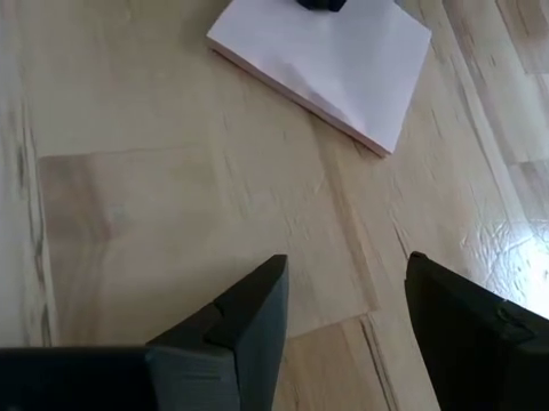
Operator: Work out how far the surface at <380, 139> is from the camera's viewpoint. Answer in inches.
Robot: 5.6 inches
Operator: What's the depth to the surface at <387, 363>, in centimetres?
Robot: 11.7 centimetres
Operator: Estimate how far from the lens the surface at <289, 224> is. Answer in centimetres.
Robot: 12.2 centimetres
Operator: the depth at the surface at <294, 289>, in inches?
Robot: 4.5 inches
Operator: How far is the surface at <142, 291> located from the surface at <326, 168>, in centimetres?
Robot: 7.1 centimetres
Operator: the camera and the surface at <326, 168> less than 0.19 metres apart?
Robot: Yes
